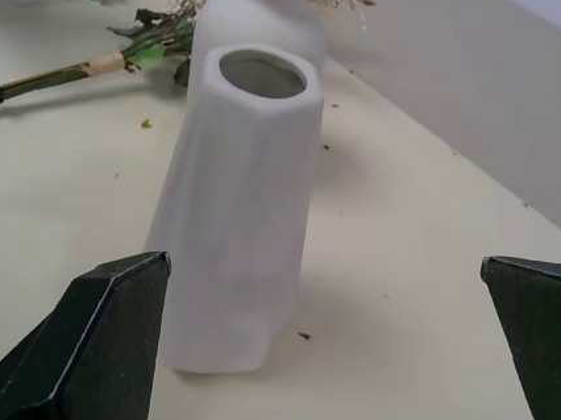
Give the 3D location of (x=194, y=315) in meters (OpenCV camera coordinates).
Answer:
(-0.035, 0.043, 0.213)

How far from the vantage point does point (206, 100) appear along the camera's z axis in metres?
0.166

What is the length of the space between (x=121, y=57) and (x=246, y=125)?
241mm

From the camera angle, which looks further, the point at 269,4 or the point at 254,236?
the point at 269,4

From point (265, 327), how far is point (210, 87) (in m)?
0.111

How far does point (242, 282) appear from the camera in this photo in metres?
0.201

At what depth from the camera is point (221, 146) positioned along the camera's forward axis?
0.169 meters

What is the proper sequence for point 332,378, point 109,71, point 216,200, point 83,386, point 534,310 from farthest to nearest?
point 109,71
point 332,378
point 216,200
point 534,310
point 83,386

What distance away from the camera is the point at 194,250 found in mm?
196

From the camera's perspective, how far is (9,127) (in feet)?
1.094

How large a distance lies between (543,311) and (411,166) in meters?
0.334

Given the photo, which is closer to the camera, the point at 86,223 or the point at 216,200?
the point at 216,200

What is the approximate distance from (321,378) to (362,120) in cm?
24.3

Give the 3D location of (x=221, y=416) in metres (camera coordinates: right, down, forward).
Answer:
(-0.026, 0.093, 0.233)

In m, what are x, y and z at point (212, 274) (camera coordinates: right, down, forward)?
(-0.026, 0.024, 0.198)

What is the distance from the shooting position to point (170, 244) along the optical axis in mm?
205

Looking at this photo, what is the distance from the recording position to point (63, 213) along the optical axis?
0.967ft

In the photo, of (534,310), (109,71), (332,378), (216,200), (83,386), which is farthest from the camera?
(109,71)

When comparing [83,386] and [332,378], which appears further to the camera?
[332,378]

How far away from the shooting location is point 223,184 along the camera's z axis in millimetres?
177

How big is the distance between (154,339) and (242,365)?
0.153m

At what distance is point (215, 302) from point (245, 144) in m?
0.072

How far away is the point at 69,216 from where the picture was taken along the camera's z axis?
0.294 metres
